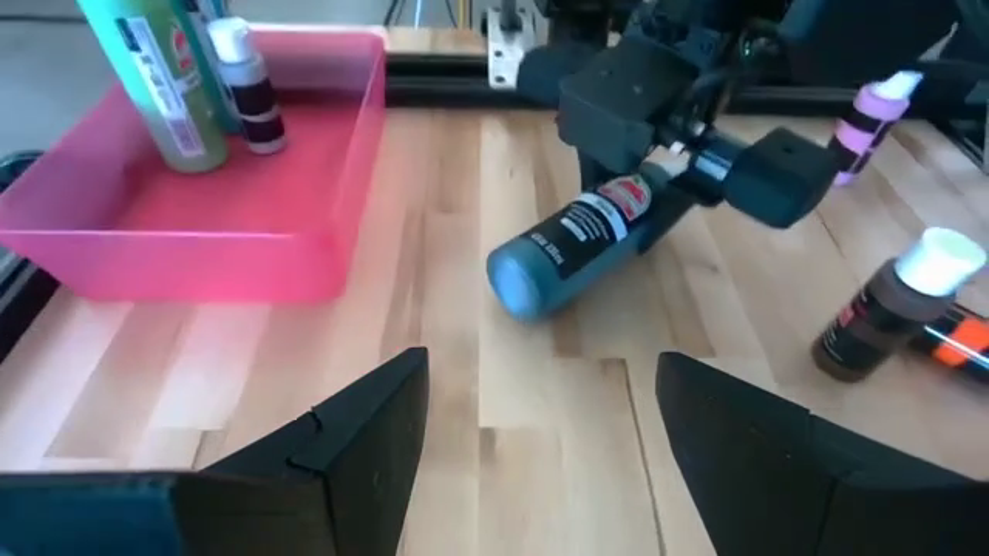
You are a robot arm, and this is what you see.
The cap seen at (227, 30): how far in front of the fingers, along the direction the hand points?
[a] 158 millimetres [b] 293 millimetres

b

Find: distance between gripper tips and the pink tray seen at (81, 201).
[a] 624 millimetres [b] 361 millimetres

b

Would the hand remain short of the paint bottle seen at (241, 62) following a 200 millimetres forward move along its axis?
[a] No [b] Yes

b

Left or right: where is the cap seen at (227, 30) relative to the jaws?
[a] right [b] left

b

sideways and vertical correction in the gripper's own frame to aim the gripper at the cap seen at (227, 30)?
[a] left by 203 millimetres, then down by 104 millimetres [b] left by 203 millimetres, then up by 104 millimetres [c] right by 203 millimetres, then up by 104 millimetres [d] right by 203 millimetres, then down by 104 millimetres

b

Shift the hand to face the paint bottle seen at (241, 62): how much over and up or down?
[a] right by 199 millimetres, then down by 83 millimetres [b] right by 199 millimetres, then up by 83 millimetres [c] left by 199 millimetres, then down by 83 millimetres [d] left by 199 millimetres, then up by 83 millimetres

d

